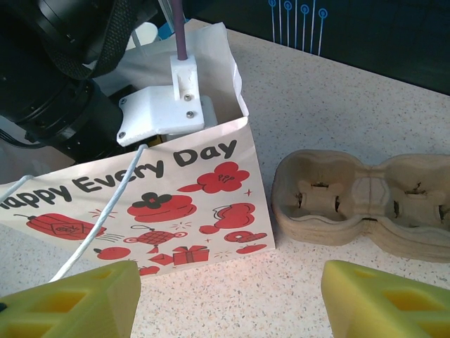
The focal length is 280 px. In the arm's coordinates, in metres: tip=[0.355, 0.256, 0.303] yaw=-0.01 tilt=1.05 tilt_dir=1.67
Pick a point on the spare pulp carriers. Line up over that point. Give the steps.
Spare pulp carriers: at (366, 197)
Going straight down, the gripper lands at: (276, 327)
Gap right in the image ≈ 0.114 m
Gap up in the image ≈ 0.115 m
Image right, in the arm's axes = (cos(yaw), sin(yaw)) = (cos(-0.01), sin(-0.01)) = (1.000, -0.010)
Image up, in the arm's axes = (-sin(yaw), cos(yaw)) = (0.010, 1.000)
Move = gap right * image right + gap up * image up = 0.114 * (1.000, -0.010) + 0.115 * (0.010, 1.000) = (0.115, 0.114) m
Goal = tip + move = (0.355, 0.256) + (0.115, 0.114) = (0.470, 0.370) m
Length of the move = sqrt(0.115^2 + 0.114^2) = 0.162 m
Already lined up (within 0.02 m)? 0.162 >= 0.02, so no
